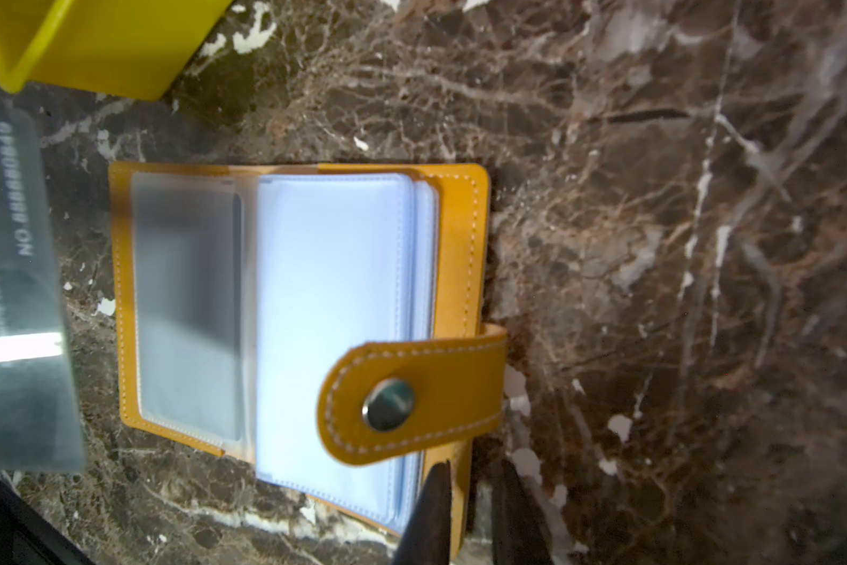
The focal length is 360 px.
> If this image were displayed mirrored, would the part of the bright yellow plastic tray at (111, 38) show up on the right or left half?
Right
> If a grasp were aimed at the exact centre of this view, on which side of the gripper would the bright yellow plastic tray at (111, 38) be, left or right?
Left
